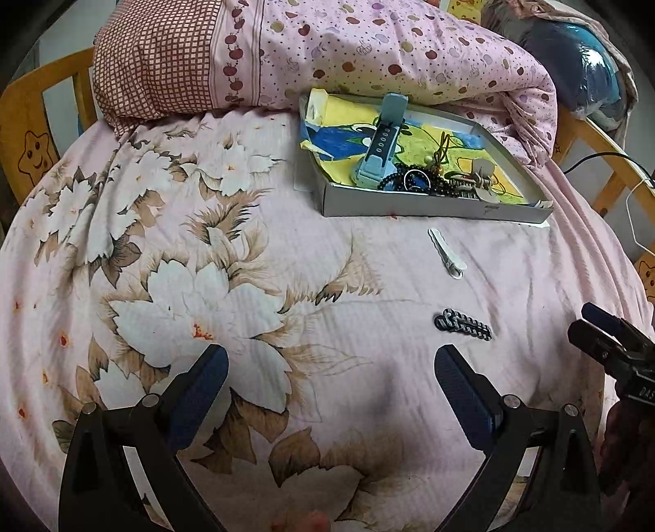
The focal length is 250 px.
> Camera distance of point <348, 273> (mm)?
approx. 175 mm
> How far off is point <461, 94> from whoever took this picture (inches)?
approx. 11.7 in
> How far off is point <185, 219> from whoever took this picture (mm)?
approx. 178 mm
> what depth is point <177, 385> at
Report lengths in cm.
approx. 7.2 cm
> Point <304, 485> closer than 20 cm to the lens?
yes
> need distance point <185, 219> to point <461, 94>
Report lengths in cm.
approx. 44.6 cm
